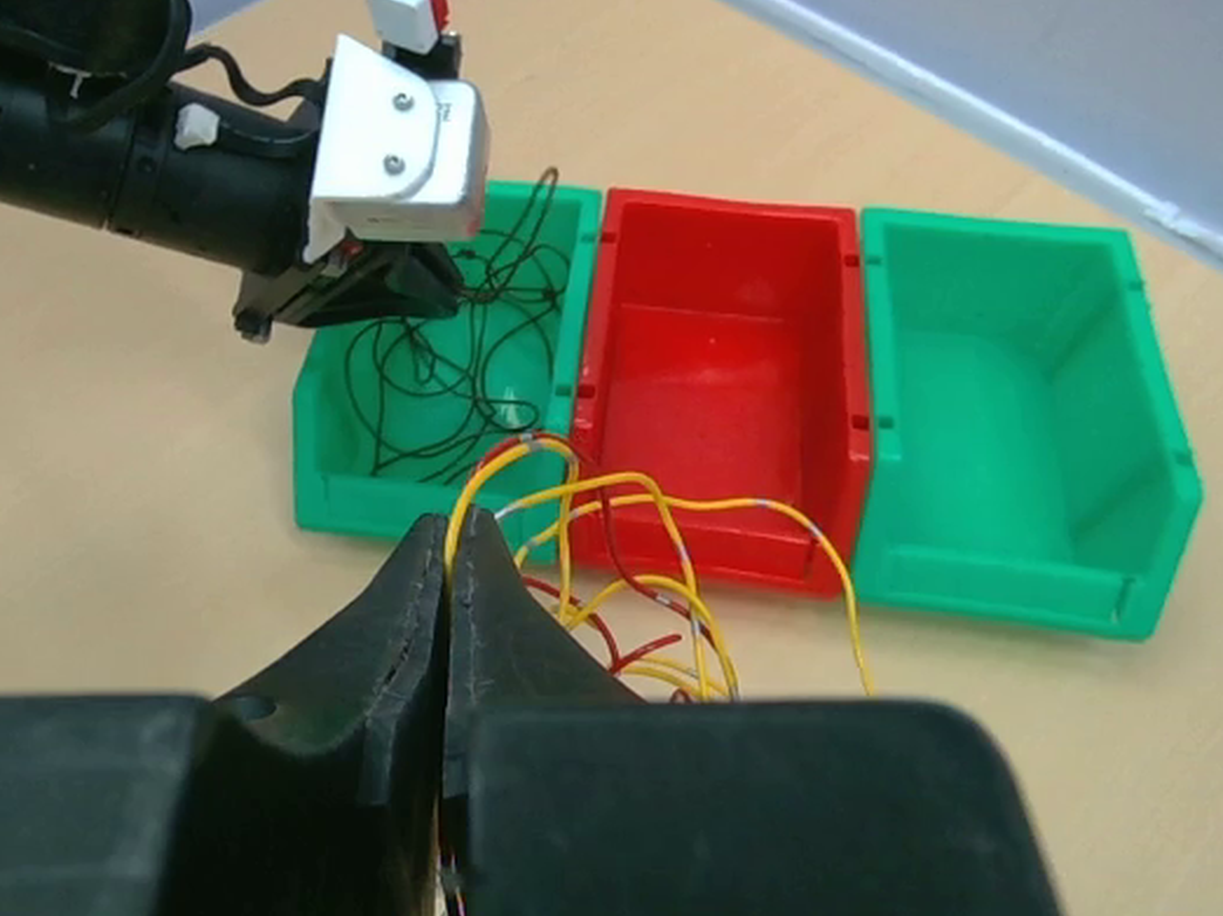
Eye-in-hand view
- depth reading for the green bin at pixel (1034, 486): 0.436 m
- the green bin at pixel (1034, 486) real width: 0.119 m
